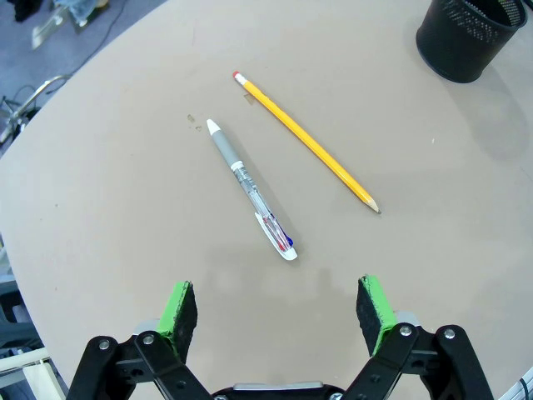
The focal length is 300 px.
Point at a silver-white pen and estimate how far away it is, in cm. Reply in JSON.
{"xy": [251, 192], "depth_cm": 24.7}
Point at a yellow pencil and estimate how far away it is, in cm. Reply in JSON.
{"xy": [305, 141], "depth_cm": 24.6}
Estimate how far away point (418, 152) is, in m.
0.23
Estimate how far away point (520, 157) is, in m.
0.22
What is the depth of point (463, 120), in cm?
23.1
